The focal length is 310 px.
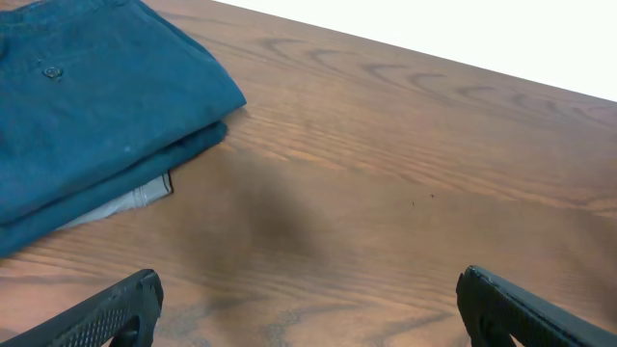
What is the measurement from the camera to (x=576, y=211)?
0.513m

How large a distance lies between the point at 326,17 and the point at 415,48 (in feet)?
0.673

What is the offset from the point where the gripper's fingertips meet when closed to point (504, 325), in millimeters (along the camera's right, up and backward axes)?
(47, -2, 22)

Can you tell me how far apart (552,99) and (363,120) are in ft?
1.607

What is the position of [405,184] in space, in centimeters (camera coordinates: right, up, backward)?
(13.9, -1.5, -46.1)

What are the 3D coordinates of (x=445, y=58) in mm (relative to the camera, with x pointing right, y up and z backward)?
(295, 254, -681)

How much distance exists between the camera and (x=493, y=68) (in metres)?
0.701

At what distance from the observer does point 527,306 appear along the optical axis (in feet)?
0.227

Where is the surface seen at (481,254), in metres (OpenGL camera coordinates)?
(0.233, -0.110, -0.424)

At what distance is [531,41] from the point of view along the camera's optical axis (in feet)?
2.117

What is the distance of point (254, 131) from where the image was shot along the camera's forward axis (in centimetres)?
45.2

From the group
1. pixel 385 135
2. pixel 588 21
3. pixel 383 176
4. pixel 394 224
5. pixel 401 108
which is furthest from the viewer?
pixel 588 21

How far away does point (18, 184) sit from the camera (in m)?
0.265

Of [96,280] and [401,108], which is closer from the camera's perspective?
[96,280]

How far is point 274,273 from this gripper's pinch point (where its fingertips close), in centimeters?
26.8

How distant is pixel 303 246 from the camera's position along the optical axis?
0.373 m

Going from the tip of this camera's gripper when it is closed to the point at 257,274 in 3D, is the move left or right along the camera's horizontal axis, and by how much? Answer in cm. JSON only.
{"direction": "left", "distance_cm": 5.7}

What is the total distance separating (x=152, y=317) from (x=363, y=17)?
65.3cm

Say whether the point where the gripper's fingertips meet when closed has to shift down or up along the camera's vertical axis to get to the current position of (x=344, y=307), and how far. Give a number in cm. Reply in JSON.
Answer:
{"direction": "down", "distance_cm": 11.4}

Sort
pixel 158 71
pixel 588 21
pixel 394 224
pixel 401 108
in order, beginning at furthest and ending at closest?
pixel 588 21, pixel 401 108, pixel 394 224, pixel 158 71

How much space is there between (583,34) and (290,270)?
2.455 ft

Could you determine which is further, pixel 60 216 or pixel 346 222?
pixel 346 222

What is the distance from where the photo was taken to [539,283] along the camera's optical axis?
42.0cm

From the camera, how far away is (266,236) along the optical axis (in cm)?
37.0

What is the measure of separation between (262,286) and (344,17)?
20.93 inches

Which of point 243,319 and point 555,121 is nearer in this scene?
point 243,319

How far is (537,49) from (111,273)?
848 millimetres
